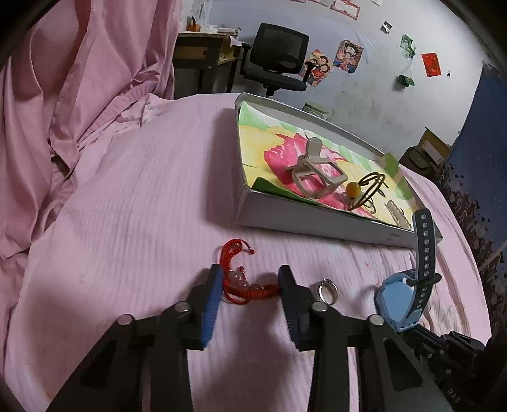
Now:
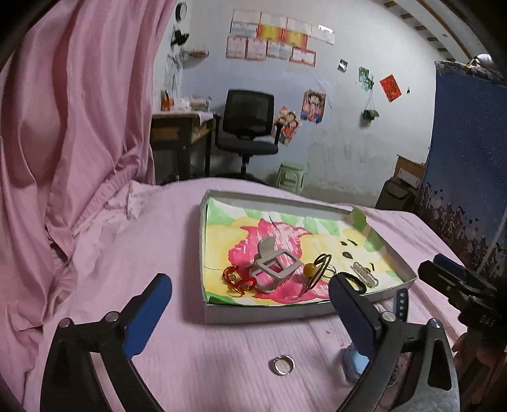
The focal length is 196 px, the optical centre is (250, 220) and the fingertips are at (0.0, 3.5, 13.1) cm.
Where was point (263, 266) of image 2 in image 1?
[313, 165]
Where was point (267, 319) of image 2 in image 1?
[310, 231]
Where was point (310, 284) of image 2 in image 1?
[352, 205]
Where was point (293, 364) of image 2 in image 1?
[336, 293]
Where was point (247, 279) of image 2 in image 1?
[288, 182]
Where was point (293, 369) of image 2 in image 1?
[335, 300]
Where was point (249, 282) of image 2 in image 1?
[291, 185]
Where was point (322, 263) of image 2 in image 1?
[369, 185]
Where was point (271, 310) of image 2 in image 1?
[323, 213]
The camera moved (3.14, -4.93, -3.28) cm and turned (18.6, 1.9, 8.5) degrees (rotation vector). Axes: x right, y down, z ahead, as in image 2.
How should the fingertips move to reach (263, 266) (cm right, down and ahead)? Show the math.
Same point in image 1: (313, 165)
Lens distortion: too large to triangulate
Depth by eye: about 20.0 cm
Right of the camera = (x - centre x) * depth / focal length = (263 - 250) * 20.0 / 196 = 1.3 cm
Down from the camera = (y - centre y) * depth / focal length = (266 - 220) * 20.0 / 196 = 4.7 cm
From the fingertips = (right, down, depth) - fingertips = (1.3, 4.7, 20.0) - (0.0, 3.5, 13.1) = (1.3, 1.2, 6.9) cm
Is that point where the fingertips would close? no
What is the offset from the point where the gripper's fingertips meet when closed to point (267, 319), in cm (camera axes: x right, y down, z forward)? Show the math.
Same point in image 1: (310, 231)
Lens distortion: small
Without the rotation = (310, 231) rotated by (-18.6, -1.9, -8.5) degrees = (313, 288)
Parallax in x = 313 - 267 = 46 px
Pixels from centre = 313 - 250 = 63 px
Depth = (focal length * move right - pixels from centre * move ahead) / parallax = (196 * 3.14 - 63 * (-3.28)) / 46 = (615.44 - (-206.64)) / 46 = 822.08 / 46 = 17.9 cm
Right of the camera: about 1.8 cm
Down from the camera: about 9.9 cm
From the fingertips = (right, down, depth) - fingertips = (1.8, 9.9, 17.9) - (0.0, 3.5, 13.1) = (1.8, 6.4, 4.8) cm
Is that point where the fingertips would close? no
